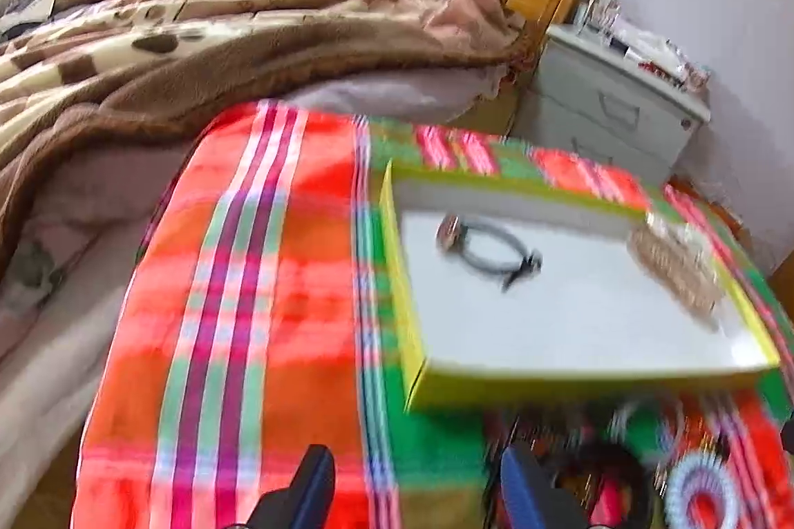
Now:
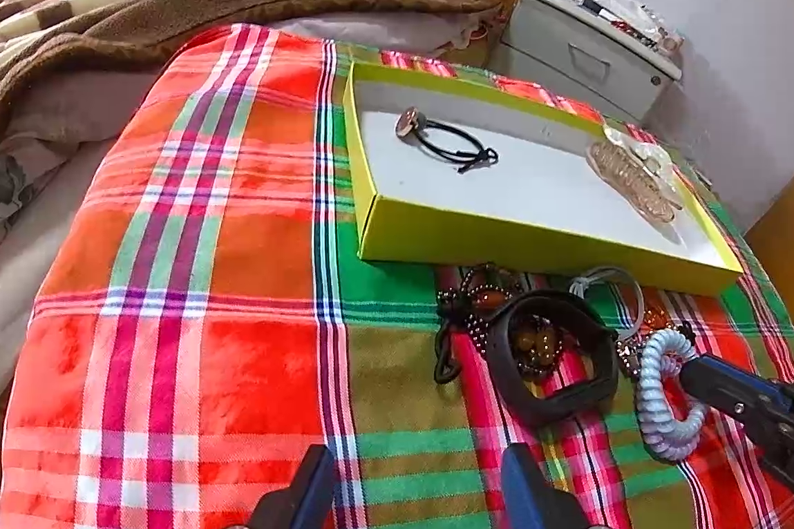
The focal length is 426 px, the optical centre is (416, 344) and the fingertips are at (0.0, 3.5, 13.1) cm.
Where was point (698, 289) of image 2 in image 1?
[738, 386]
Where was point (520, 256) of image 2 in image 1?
[564, 395]
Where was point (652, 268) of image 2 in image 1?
[694, 383]
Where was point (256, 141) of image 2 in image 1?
[293, 260]
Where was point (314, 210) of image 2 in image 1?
[358, 348]
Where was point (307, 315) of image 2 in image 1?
[359, 481]
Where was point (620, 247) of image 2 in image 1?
[665, 378]
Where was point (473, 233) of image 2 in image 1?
[519, 388]
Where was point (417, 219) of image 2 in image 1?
[465, 385]
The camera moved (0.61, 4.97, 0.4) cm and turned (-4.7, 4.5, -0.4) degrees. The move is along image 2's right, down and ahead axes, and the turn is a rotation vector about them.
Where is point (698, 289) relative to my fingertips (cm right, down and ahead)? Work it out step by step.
Match in image 1: (738, 386)
Lens distortion: too large to triangulate
Depth by eye ≈ 25.2 cm
Right of the camera ≈ 20.0 cm
Down from the camera ≈ -3.9 cm
From the fingertips = (right, down, depth) − fingertips = (20.0, -3.9, 25.2) − (0.0, 3.5, 13.1) = (20.0, -7.4, 12.1) cm
If I closed now, would that point be between the fingertips? no
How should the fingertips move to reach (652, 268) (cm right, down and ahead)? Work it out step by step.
Match in image 1: (694, 383)
Lens distortion: too large to triangulate
Depth by eye ≈ 21.7 cm
Right of the camera ≈ 13.7 cm
Down from the camera ≈ -4.4 cm
From the fingertips = (right, down, depth) − fingertips = (13.7, -4.4, 21.7) − (0.0, 3.5, 13.1) = (13.7, -7.9, 8.6) cm
If I closed now, would that point be between the fingertips? no
